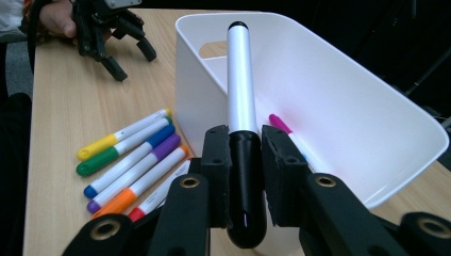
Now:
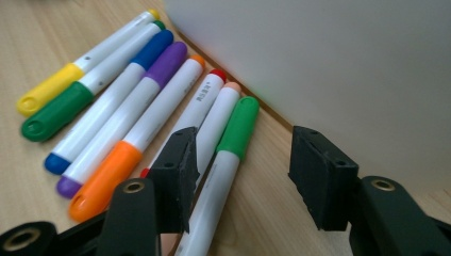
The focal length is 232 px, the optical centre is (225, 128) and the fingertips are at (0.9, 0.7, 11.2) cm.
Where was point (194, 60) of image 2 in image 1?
[181, 149]
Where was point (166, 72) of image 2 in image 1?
[164, 152]
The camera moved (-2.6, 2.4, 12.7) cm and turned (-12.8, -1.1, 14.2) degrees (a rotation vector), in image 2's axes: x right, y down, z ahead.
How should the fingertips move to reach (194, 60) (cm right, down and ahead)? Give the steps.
Match in image 1: (181, 149)
Lens distortion: small
With the camera's turn undone = (181, 149) rotated by (12.8, 1.1, -14.2) degrees = (186, 107)
Shift in y = 107 - 60 = 47 px
Pixels from centre = 107 - 128 = -21 px
Depth = (focal length * move down - pixels from centre * move ahead) / shift = (232 * 2.4 - (-21) * 12.7) / 47 = (556.8 - (-266.7)) / 47 = 823.5 / 47 = 17.5 cm
Right of the camera = (x - centre x) * depth / focal length = (194 - 225) * 17.5 / 232 = -2.3 cm
Down from the camera = (y - centre y) * depth / focal length = (60 - 128) * 17.5 / 232 = -5.1 cm
From the fingertips = (right, down, depth) - fingertips = (-2.3, -5.1, 17.5) - (0.9, 0.7, 11.2) = (-3.2, -5.8, 6.3) cm
Between the fingers? no
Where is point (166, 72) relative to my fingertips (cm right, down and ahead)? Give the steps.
Match in image 1: (164, 152)
Lens distortion: small
With the camera's turn undone = (164, 152) rotated by (12.8, 1.1, -14.2) degrees = (170, 114)
Shift in y = 114 - 72 = 42 px
Pixels from centre = 114 - 128 = -14 px
Depth = (focal length * move down - pixels from centre * move ahead) / shift = (232 * 2.4 - (-14) * 12.7) / 42 = (556.8 - (-177.8)) / 42 = 734.6 / 42 = 17.5 cm
Right of the camera = (x - centre x) * depth / focal length = (166 - 225) * 17.5 / 232 = -4.5 cm
Down from the camera = (y - centre y) * depth / focal length = (72 - 128) * 17.5 / 232 = -4.2 cm
From the fingertips = (right, down, depth) - fingertips = (-4.5, -4.2, 17.5) - (0.9, 0.7, 11.2) = (-5.4, -4.9, 6.3) cm
Between the fingers? no
